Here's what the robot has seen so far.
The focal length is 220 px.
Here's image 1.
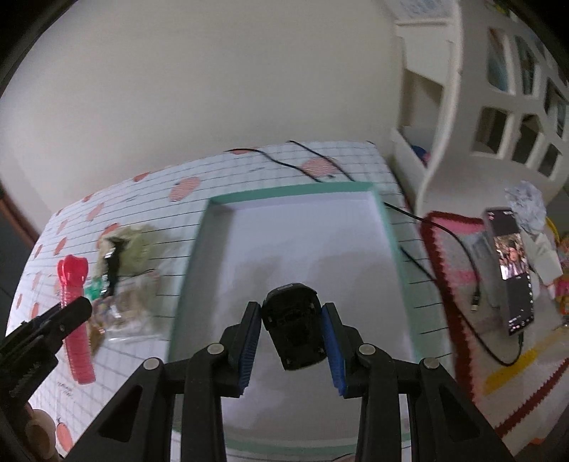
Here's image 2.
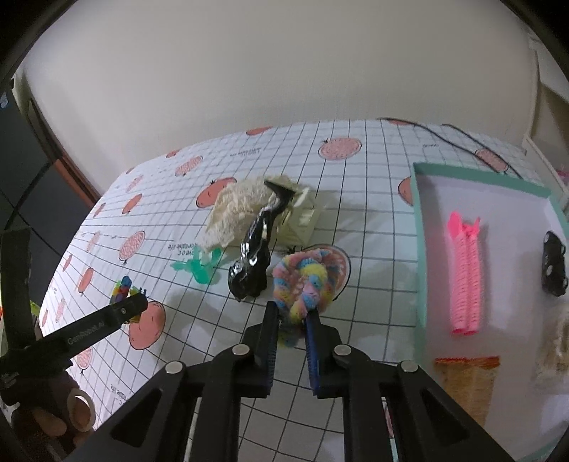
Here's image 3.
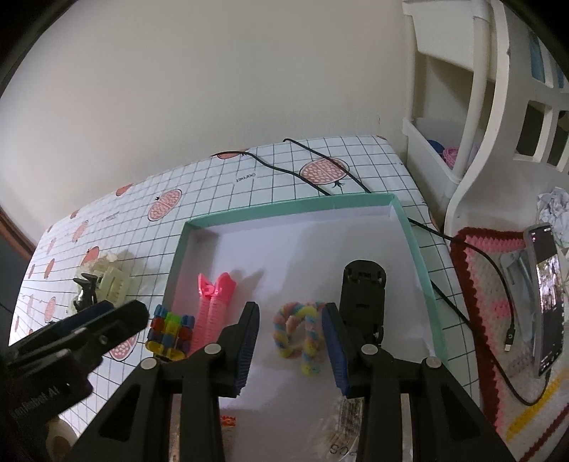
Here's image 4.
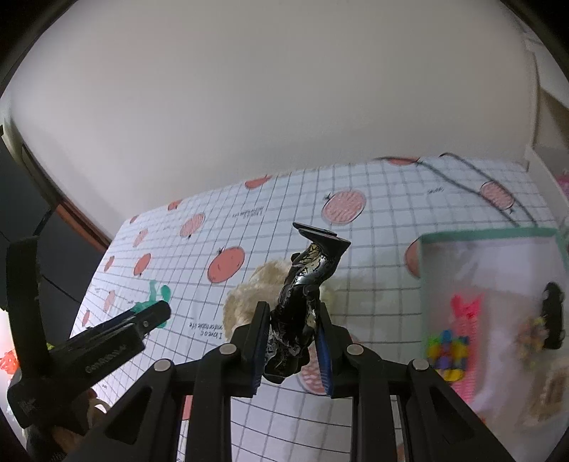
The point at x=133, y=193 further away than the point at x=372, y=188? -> Yes.
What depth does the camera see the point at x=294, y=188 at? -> Maybe 38.5 cm.
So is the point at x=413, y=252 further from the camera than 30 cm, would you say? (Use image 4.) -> No.
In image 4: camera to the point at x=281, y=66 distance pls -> About 29.3 cm.
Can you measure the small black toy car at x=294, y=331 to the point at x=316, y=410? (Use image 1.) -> The distance is about 11.1 cm.
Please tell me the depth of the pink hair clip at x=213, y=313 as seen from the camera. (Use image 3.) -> 17.2 cm.
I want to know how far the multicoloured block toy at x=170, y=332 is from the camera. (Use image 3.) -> It's about 14.3 cm away.
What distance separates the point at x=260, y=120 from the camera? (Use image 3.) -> Roughly 38.2 cm from the viewpoint.
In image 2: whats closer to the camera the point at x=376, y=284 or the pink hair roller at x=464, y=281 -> It's the pink hair roller at x=464, y=281.
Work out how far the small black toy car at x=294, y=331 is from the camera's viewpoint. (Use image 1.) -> 11.3 cm or so.
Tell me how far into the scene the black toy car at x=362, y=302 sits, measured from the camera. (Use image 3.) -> I'd say 15.2 cm.
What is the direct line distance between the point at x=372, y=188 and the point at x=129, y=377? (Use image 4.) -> They're about 53.9 cm apart.
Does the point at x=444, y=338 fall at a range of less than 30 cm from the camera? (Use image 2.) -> Yes.
